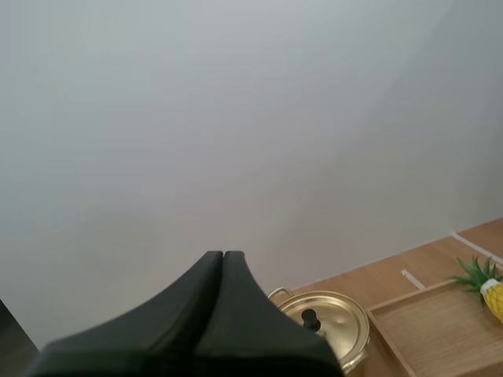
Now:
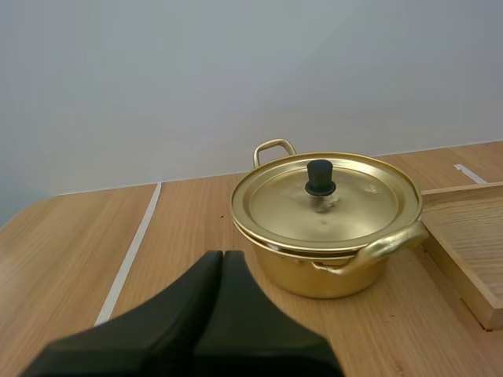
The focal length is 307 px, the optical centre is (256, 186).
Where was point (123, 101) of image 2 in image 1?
[171, 273]
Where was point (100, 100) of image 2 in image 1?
[155, 276]
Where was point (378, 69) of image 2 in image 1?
[334, 219]
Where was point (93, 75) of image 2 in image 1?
[150, 261]
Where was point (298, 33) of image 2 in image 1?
[278, 212]
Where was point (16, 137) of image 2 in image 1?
[98, 311]
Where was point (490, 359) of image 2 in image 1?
out of view
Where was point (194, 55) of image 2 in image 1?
[215, 237]
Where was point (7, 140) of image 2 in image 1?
[91, 314]
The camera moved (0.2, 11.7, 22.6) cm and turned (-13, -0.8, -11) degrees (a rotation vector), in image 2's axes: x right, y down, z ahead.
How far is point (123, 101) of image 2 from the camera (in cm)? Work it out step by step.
Same point in image 1: (171, 273)
Lens distortion: small
With the camera's turn undone = (171, 273) rotated by (13, 0.8, 11) degrees = (170, 185)
Parallax in y = 185 - 101 = 84 px
Pixels from centre = 185 - 186 = -1 px
Depth = (focal length × move down - pixels from centre × move ahead) / parallax = (307 × 11.7 - (-1) × 22.6) / 84 = (3591.9 - (-22.6)) / 84 = 3614.5 / 84 = 43.0 cm
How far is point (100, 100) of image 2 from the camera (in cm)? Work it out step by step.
Same point in image 1: (155, 276)
Lens distortion: small
With the camera's turn undone = (155, 276) rotated by (13, 0.8, 11) degrees = (155, 185)
Parallax in y = 185 - 100 = 85 px
Pixels from centre = 185 - 186 = -1 px
Depth = (focal length × move down - pixels from centre × move ahead) / parallax = (307 × 11.7 - (-1) × 22.6) / 85 = (3591.9 - (-22.6)) / 85 = 3614.5 / 85 = 42.5 cm
